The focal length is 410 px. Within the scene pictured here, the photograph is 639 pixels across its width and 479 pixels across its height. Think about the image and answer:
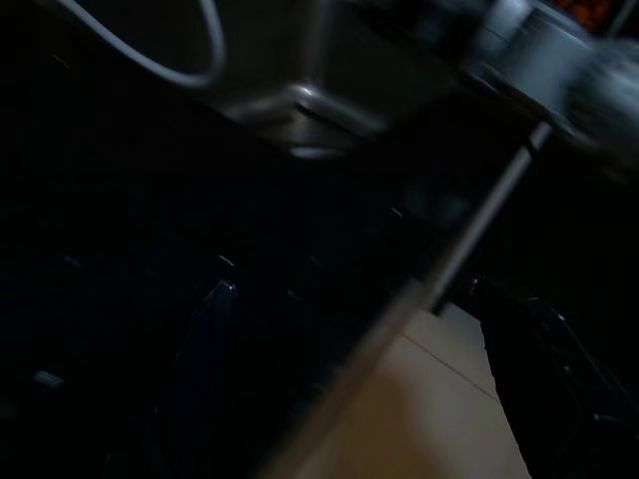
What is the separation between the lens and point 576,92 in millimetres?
226

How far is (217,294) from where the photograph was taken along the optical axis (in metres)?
0.095

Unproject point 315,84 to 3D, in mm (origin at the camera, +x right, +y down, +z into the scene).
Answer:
(-10, -277, 739)

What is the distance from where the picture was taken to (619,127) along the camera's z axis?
0.216 meters

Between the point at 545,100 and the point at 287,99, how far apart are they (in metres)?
0.561

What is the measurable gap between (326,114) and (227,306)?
2.190 feet

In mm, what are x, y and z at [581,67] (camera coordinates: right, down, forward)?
(144, -93, 222)

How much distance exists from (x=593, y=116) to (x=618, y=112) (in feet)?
0.038

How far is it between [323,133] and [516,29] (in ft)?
1.664

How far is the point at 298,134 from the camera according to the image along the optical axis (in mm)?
718

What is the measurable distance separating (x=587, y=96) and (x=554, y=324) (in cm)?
20.0

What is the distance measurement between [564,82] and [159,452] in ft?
0.858

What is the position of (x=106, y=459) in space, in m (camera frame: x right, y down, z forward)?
(-0.032, 0.034, 0.060)

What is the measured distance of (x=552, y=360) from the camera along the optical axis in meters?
0.074

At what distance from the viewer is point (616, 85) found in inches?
8.40

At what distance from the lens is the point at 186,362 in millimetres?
76

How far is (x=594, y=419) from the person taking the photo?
64 millimetres

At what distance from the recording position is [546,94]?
0.763 ft

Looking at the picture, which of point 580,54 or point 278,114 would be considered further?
point 278,114
